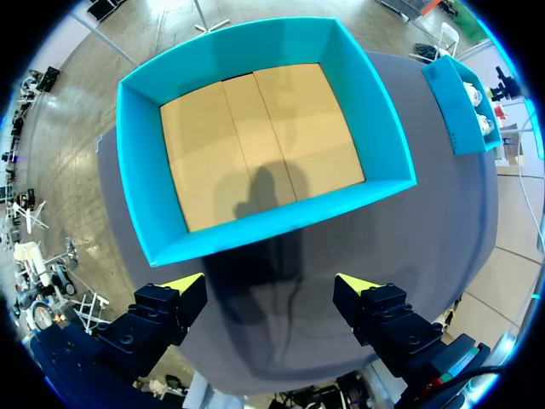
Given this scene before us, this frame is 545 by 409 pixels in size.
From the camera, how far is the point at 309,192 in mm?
318

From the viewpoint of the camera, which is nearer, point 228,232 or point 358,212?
point 228,232

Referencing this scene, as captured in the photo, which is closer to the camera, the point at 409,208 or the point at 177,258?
the point at 177,258

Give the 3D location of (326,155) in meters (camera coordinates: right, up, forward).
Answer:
(0.102, 0.097, 0.312)

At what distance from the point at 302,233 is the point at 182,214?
23.1 cm

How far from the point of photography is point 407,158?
18.2cm

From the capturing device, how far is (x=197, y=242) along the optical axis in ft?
0.729

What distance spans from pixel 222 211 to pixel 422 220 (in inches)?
18.71

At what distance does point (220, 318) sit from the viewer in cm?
34.7

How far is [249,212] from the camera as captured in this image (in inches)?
12.55

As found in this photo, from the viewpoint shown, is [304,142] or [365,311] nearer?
[365,311]

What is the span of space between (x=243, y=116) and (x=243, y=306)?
0.383 meters

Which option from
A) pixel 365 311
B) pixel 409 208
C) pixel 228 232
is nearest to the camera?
pixel 365 311

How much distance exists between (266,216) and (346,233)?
0.564ft

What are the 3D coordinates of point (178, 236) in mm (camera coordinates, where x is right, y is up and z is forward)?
(-158, -48, 276)

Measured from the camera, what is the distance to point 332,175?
31.6 centimetres

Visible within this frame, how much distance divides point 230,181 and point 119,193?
27.8cm

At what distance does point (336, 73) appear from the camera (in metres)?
0.252

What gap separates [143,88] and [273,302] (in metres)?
0.488

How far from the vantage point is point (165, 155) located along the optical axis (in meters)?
0.297

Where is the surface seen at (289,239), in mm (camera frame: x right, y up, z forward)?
(35, -59, 330)

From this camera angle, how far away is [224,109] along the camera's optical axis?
29.6 centimetres

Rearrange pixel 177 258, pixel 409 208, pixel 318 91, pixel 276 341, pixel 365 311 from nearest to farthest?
pixel 365 311
pixel 177 258
pixel 318 91
pixel 409 208
pixel 276 341
